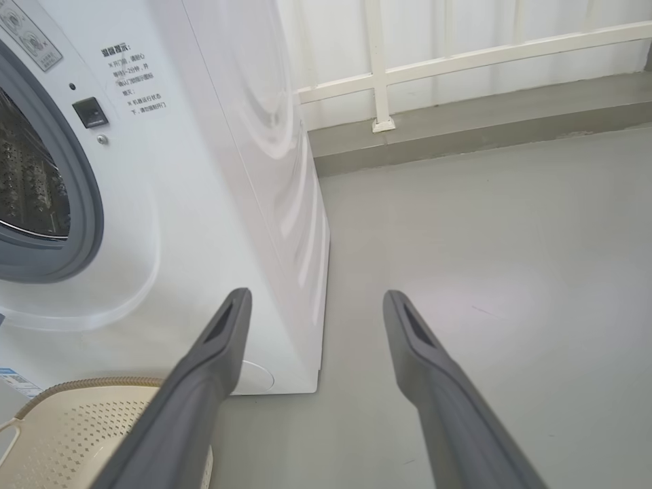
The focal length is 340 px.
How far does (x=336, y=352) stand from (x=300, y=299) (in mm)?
160

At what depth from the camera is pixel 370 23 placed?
0.903 meters

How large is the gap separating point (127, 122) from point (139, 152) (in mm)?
26

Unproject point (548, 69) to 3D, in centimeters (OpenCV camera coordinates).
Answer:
(68.7, -54.0, 104.1)

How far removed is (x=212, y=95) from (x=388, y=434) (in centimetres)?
46.2

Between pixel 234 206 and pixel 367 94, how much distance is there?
0.926 metres

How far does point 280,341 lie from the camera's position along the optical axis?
0.419 m

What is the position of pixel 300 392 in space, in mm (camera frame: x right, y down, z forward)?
(-38, 223, 505)

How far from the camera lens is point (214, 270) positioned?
1.121ft

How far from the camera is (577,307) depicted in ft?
1.795

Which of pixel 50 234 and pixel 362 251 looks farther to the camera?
pixel 362 251

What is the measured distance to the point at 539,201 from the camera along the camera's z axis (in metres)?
0.767

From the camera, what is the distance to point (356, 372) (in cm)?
53.9

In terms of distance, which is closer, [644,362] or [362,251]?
[644,362]

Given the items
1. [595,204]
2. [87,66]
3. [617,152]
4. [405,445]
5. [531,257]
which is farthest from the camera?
[617,152]

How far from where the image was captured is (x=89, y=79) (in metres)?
0.242

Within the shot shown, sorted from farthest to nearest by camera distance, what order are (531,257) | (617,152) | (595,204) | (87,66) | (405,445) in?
(617,152)
(595,204)
(531,257)
(405,445)
(87,66)

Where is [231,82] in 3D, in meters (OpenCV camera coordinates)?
(-0.084, -0.146, 0.296)

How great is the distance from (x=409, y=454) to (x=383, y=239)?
1.472 ft

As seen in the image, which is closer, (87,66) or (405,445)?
(87,66)

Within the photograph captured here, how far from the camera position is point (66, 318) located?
17.12 inches

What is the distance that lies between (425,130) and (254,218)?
840 millimetres

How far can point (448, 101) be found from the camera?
112.6cm
